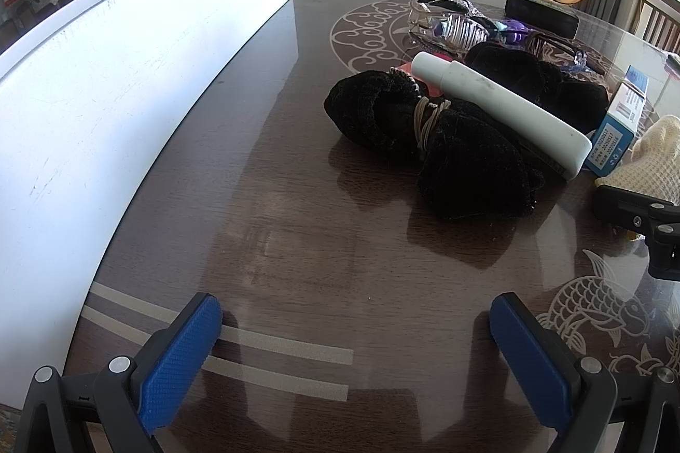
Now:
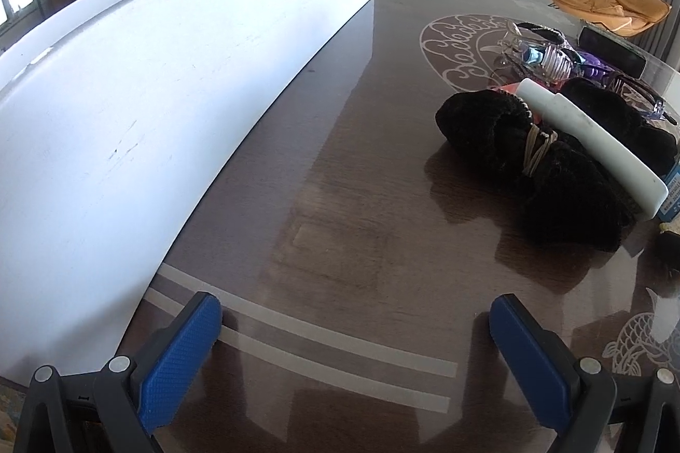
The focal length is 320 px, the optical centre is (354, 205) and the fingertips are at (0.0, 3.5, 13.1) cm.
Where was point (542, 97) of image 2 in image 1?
[438, 68]
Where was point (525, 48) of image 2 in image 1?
[435, 24]
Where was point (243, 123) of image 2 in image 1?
[154, 142]
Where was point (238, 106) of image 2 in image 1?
[147, 128]
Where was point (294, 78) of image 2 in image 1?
[204, 91]
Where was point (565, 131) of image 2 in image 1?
[464, 99]
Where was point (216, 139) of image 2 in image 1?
[129, 161]
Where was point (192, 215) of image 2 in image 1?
[115, 235]
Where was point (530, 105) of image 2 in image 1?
[424, 79]
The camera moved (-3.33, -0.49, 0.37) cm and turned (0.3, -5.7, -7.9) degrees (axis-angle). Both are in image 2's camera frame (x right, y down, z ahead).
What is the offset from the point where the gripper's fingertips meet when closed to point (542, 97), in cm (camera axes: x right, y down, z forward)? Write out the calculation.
Same point in image 1: (438, 68)
Lens distortion: too large to triangulate
Depth by eye ≈ 14.5 cm
Right of the camera ≈ 10.2 cm
Down from the camera ≈ -5.9 cm
Offset = (right, down, depth) - fingertips = (10.2, -5.9, 14.5) - (0.0, 3.5, 13.1) = (10.2, -9.4, 1.4) cm
Would closing now pinch that exact spot? no
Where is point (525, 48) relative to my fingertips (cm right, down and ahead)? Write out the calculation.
Same point in image 1: (435, 24)
Lens distortion: too large to triangulate
Depth by eye ≈ 18.8 cm
Right of the camera ≈ 12.4 cm
Down from the camera ≈ -11.4 cm
Offset = (right, down, depth) - fingertips = (12.4, -11.4, 18.8) - (0.0, 3.5, 13.1) = (12.4, -14.9, 5.7) cm
Would closing now pinch that exact spot? no
